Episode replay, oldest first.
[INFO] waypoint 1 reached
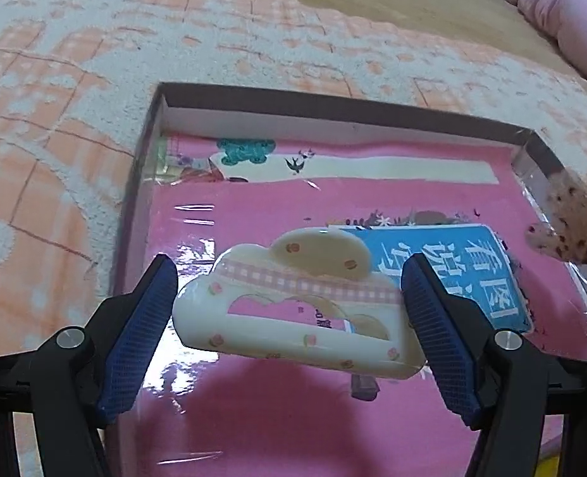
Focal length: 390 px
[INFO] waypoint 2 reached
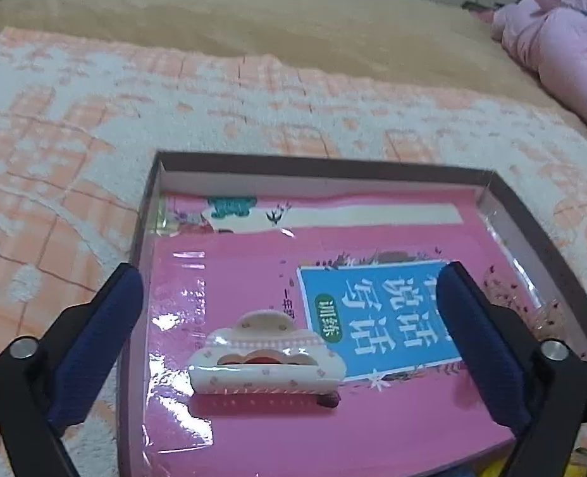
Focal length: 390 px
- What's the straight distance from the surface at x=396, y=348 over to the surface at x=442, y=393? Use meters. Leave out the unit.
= 0.041
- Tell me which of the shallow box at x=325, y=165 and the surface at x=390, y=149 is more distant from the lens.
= surface at x=390, y=149
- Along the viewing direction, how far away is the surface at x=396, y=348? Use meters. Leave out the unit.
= 0.224
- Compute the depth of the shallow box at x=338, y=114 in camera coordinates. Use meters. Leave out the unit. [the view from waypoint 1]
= 0.242
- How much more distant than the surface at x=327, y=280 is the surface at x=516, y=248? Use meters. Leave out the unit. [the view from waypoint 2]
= 0.048
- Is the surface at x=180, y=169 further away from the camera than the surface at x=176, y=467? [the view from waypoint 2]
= Yes.
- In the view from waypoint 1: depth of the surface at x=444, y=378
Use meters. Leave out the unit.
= 0.080
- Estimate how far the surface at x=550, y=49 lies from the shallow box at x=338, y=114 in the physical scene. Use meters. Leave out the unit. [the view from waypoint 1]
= 0.813
